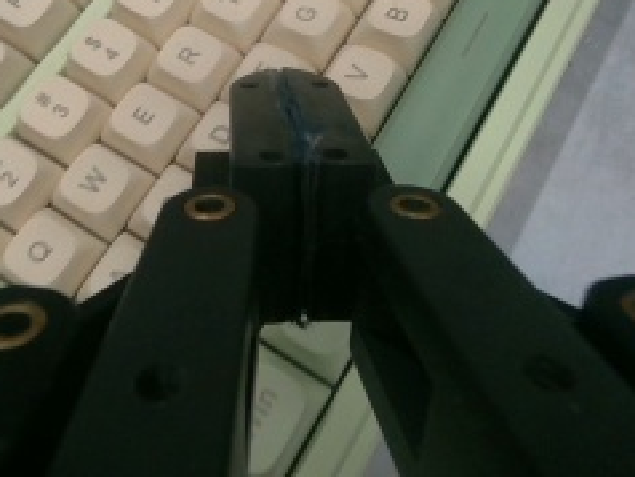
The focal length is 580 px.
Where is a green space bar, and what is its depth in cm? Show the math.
Location: (441, 105)
Edge pixels: (453, 10), (518, 46)
Apparent span = √((518 - 453)² + (46 - 10)²) = 74 px
Physical span ≈ 1.7 cm
Depth = focal length × physical span / apparent span = 580 × 1.7 / 74 = 13.3 cm
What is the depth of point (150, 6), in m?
0.14
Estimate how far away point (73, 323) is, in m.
0.06
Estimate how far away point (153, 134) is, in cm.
13.2
